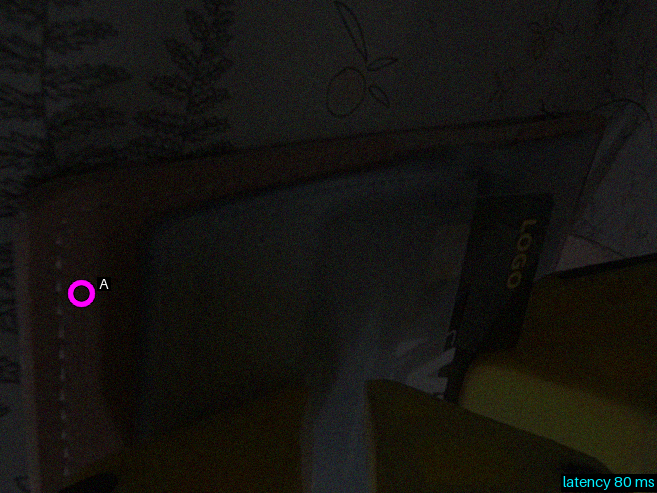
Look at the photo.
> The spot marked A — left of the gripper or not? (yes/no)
yes
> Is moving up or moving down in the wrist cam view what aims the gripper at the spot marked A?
up
